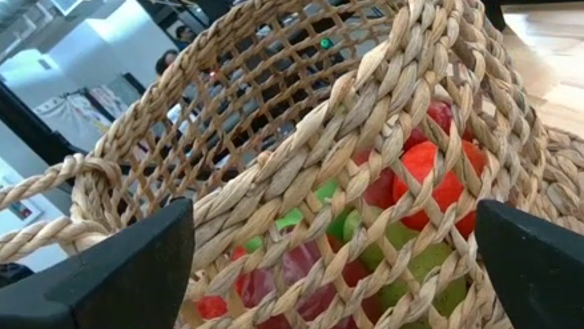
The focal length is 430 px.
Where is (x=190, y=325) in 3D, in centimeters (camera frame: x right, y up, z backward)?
(-4.2, -6.7, -18.2)

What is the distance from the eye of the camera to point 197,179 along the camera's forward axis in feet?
1.402

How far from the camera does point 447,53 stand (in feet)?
0.609

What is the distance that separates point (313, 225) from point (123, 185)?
0.710 feet

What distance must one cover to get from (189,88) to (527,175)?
0.948ft

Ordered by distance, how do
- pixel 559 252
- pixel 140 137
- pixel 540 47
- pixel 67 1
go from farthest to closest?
1. pixel 67 1
2. pixel 540 47
3. pixel 140 137
4. pixel 559 252

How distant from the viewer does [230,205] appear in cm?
15.4

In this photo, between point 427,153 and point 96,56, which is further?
point 96,56

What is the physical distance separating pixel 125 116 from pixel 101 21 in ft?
17.831

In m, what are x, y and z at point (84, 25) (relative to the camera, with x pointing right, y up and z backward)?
(-2.456, 1.641, -5.011)

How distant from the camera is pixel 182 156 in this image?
398mm

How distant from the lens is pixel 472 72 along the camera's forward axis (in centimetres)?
19.7

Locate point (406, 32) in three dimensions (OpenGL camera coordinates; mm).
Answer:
(47, 54, -172)

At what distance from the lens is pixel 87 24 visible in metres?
5.010

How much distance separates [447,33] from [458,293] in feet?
0.386

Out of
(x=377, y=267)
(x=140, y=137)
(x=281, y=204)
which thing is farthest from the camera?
(x=140, y=137)

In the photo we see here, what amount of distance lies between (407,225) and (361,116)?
5.6cm

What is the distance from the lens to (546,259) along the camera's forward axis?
0.264ft

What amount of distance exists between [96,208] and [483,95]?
0.237 metres

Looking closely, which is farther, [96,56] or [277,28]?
[96,56]

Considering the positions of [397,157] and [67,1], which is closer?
[397,157]

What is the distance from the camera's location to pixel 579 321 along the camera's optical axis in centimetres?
7.3

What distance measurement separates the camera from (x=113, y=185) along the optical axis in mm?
314
